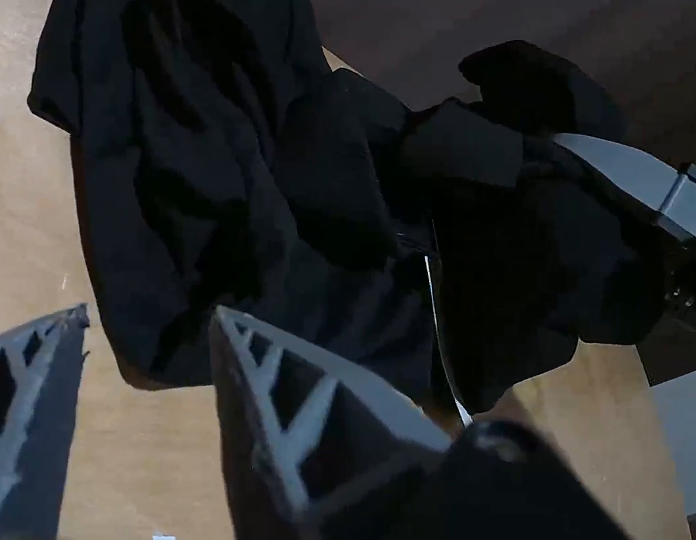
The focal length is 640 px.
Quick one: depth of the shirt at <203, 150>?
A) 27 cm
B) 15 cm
A
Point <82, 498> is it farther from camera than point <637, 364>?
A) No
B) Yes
A
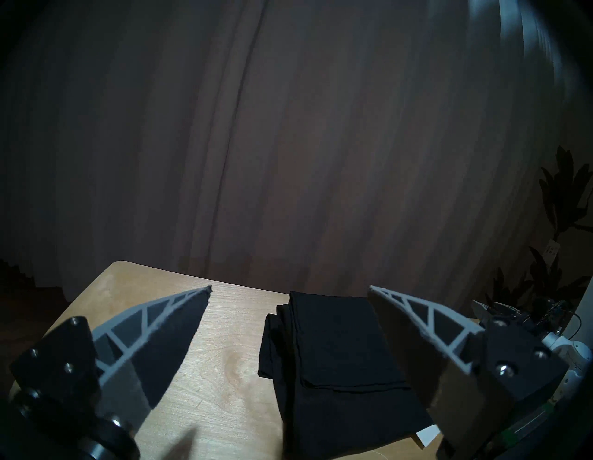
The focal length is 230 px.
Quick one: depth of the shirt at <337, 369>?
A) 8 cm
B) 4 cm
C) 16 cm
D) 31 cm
D
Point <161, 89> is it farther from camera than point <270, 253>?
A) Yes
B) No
B
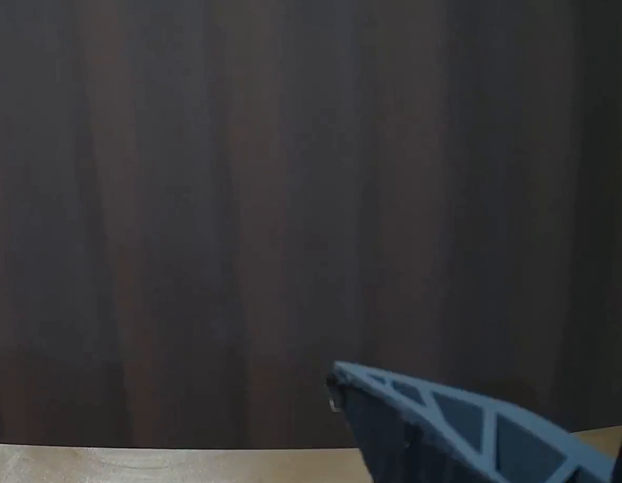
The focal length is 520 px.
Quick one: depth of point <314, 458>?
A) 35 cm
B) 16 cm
A
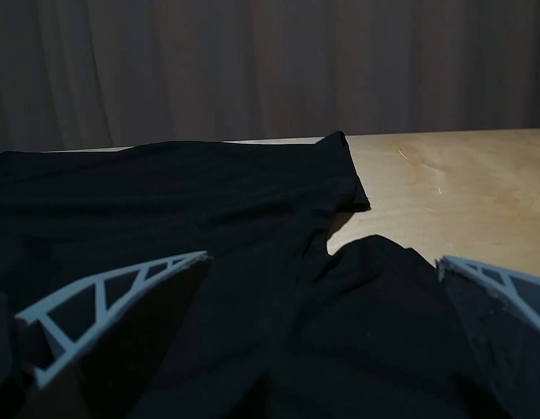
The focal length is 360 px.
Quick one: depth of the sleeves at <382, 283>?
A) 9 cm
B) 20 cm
B
